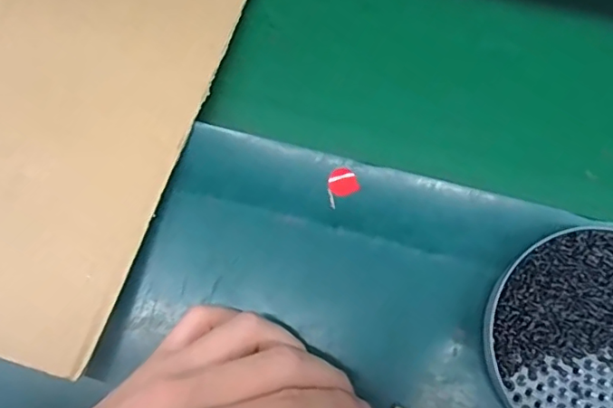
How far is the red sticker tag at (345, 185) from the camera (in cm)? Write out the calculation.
Edges: (329, 202), (358, 182)
Physical size ≈ 2.0 cm
Apparent size = √((358 - 329)² + (202 - 182)²) = 35 px
Focal length ≈ 560 px
Distance from the camera = focal length × physical size / apparent size = 560 × 2.0 / 35 = 32.0 cm
